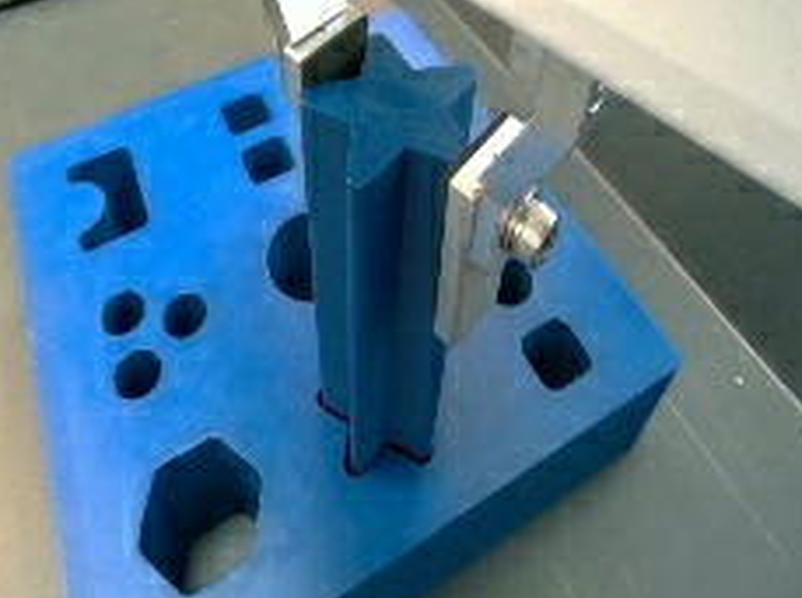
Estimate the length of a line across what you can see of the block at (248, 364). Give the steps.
Actual size ~ 24.0 cm
Edges: (83, 131), (413, 596)
Size in the image = sqrt((413 - 83)**2 + (596 - 131)**2) = 570 px
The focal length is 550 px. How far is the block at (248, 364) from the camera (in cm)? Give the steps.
Depth = focal length * actual size / size in the image = 550 * 24.0 / 570 = 23.2 cm
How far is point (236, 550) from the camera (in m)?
0.23
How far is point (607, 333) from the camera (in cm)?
22.1
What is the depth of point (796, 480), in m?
0.24
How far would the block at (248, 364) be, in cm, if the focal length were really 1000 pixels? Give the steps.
Depth = focal length * actual size / size in the image = 1000 * 24.0 / 570 = 42.1 cm
